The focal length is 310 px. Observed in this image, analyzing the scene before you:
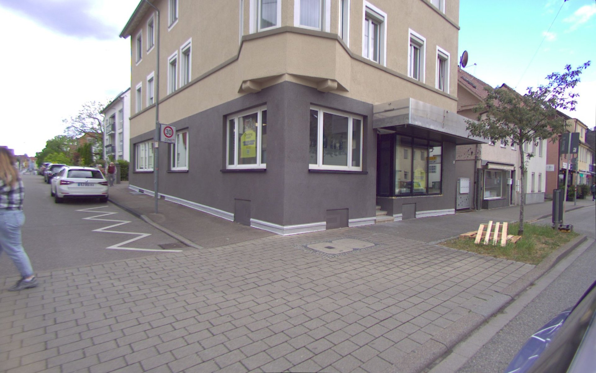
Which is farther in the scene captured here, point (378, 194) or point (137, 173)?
point (137, 173)

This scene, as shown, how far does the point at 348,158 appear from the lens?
9.22m

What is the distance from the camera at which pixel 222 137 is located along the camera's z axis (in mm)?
9919

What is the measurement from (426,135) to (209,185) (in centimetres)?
829

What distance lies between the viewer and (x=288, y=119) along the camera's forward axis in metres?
7.43

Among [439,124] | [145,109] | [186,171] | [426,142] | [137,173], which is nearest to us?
[439,124]

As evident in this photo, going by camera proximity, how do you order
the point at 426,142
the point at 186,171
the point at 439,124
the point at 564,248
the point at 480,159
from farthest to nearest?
the point at 480,159, the point at 426,142, the point at 186,171, the point at 439,124, the point at 564,248

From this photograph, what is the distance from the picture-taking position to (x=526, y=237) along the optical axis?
7.28 metres

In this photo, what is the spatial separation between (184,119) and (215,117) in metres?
2.88

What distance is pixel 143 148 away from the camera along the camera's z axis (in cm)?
1761

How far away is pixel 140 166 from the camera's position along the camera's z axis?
1872 cm

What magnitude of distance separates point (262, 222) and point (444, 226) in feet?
18.7

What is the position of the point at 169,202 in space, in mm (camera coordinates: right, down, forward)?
(-5222, 783, 12911)

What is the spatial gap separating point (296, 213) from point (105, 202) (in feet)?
32.3

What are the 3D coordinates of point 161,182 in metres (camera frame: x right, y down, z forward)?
(-6.35, -0.02, 14.77)

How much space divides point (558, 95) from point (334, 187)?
5655 mm

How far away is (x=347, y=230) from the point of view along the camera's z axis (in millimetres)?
8196

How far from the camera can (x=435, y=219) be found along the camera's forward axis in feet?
36.1

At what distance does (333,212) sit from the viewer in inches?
341

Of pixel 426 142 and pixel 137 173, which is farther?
pixel 137 173

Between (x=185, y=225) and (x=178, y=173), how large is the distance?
5.08 metres

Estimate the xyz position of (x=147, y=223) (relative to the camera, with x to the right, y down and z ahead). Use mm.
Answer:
(-4245, 1134, 8912)

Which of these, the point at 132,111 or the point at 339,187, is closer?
the point at 339,187
